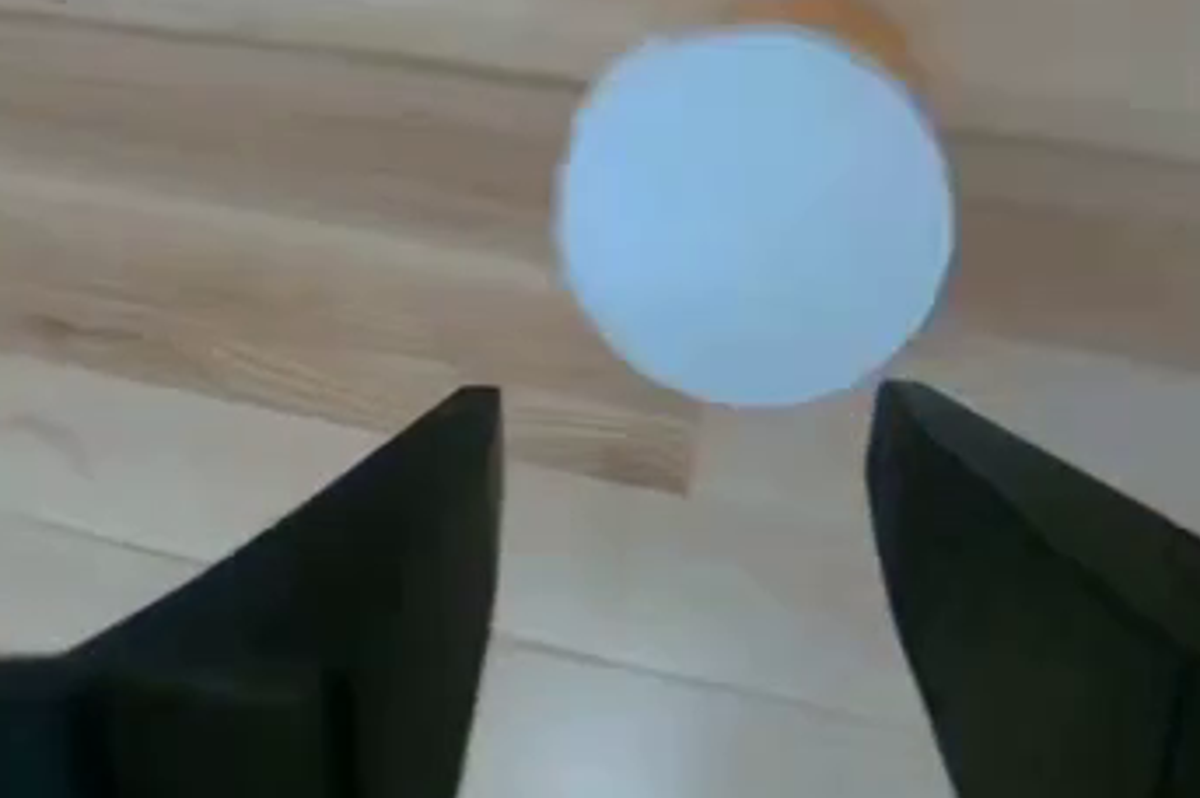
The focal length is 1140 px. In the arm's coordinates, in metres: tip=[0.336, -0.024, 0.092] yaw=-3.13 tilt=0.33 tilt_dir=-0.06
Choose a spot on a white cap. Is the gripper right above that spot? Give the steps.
White cap: at (753, 183)
Where the gripper would land: (751, 335)
Error right in the picture ~ -0.001 m
Error up in the picture ~ 0.018 m
Picture right, in the arm's axes = (cos(yaw), sin(yaw)) = (cos(-3.13), sin(-3.13)) = (-1.000, -0.012)
Picture up, in the arm's axes = (-sin(yaw), cos(yaw)) = (0.012, -1.000)
Move = error right * picture right + error up * picture up = -0.001 * (-1.000, -0.012) + 0.018 * (0.012, -1.000) = (0.001, -0.018) m
Target = tip + move = (0.336, -0.024) + (0.001, -0.018) = (0.337, -0.042) m
Distance to move = sqrt(0.001**2 + (-0.018)**2) = 0.018 m
Lined up (within 0.02 m)? 0.018 < 0.02, so yes
